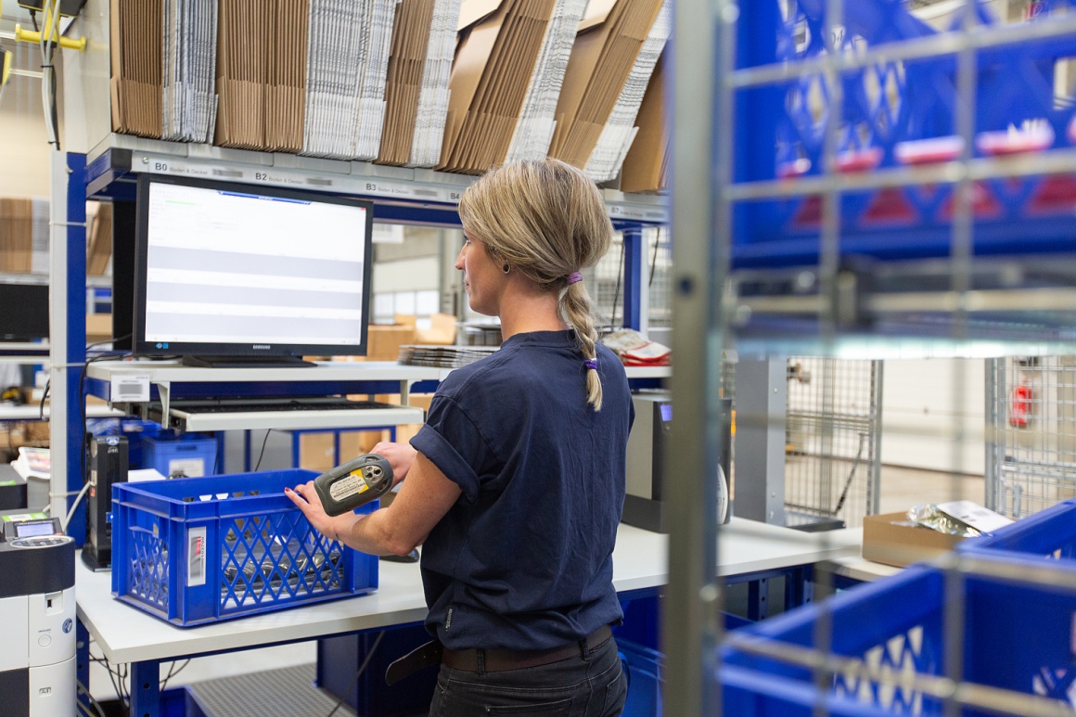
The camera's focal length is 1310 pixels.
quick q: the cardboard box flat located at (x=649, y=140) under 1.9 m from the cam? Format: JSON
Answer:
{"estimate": false}
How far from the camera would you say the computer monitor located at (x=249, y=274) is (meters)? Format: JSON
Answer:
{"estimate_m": 2.63}
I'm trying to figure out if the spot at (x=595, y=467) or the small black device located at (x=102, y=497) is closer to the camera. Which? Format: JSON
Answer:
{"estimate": "spot at (x=595, y=467)"}
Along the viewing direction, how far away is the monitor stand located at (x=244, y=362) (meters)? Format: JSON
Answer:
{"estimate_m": 2.71}
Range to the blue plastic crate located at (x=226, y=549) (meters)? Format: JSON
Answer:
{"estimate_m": 2.19}
